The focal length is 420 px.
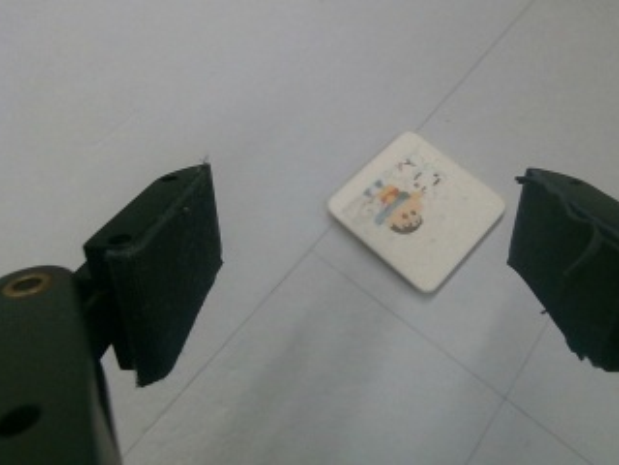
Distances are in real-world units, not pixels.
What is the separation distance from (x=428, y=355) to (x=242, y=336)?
0.07 meters

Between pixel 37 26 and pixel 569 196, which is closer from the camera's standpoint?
pixel 569 196

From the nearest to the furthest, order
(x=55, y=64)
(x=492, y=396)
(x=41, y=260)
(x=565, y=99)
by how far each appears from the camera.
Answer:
(x=492, y=396)
(x=41, y=260)
(x=565, y=99)
(x=55, y=64)

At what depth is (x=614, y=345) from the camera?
2.90 inches

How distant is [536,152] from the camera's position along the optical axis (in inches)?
7.44

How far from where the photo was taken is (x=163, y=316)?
0.08 m

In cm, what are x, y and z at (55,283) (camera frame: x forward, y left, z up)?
(7.5, 4.4, -0.9)

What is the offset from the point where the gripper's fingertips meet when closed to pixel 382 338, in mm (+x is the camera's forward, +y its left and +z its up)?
(51, -15, -45)

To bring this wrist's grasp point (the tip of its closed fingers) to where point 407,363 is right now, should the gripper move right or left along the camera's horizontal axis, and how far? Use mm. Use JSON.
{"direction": "right", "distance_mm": 24}

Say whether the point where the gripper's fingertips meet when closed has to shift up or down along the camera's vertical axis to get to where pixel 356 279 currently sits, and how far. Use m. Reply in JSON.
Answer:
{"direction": "down", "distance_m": 0.024}

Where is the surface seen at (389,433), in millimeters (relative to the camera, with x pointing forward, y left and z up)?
(144, -28, -70)

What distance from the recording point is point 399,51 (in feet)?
0.72

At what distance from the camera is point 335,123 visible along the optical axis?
0.20 meters

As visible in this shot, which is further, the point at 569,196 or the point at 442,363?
the point at 442,363

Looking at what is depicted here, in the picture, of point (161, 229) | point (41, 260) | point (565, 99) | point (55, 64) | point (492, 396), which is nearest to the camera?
point (161, 229)

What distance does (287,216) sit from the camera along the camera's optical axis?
0.18 meters

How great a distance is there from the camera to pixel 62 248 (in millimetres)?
182

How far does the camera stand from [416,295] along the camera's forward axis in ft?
0.54

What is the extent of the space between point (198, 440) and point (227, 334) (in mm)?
37

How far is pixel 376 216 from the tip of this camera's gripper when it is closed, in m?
0.07

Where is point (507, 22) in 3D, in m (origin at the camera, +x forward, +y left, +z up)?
(0.225, -0.110, 0.117)

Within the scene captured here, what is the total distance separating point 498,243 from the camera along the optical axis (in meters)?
0.17

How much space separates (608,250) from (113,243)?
0.09 m

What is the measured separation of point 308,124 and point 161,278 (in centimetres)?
13.8

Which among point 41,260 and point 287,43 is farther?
point 287,43

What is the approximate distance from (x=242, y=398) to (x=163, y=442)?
30mm

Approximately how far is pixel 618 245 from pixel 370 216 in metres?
0.11
